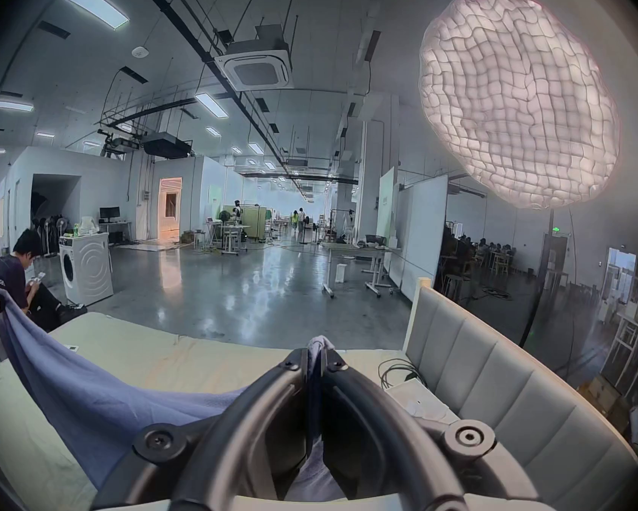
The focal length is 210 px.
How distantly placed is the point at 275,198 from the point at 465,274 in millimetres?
5953

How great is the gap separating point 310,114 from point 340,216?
11.993ft

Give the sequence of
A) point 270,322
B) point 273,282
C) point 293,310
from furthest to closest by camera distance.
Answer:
1. point 273,282
2. point 293,310
3. point 270,322

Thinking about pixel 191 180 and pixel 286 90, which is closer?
pixel 286 90

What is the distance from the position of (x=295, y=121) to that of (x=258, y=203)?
3.133 metres

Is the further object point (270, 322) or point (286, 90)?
point (286, 90)

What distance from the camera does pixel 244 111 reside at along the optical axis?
430.2cm

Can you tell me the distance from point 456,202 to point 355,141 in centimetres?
380.6

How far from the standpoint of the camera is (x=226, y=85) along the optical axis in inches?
122.50

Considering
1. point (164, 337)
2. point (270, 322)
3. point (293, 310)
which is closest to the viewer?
point (164, 337)

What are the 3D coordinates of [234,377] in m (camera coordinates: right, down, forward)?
(-0.329, 0.477, 0.711)

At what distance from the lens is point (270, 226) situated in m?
6.809

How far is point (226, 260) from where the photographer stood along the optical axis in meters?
4.797

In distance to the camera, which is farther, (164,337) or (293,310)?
(293,310)

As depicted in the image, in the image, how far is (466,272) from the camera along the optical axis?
3.539 metres

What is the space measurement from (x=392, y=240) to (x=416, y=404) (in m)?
3.353

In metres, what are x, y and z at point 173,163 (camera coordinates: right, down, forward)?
(-5.042, -3.245, 5.961)

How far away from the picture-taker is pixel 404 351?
3.240ft

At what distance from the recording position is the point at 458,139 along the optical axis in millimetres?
713

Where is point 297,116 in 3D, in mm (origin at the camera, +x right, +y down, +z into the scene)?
(-698, -4702, 6297)

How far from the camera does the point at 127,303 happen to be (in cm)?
202.2

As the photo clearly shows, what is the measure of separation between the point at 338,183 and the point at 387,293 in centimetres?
454.3

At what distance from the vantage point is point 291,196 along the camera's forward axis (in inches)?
277.57
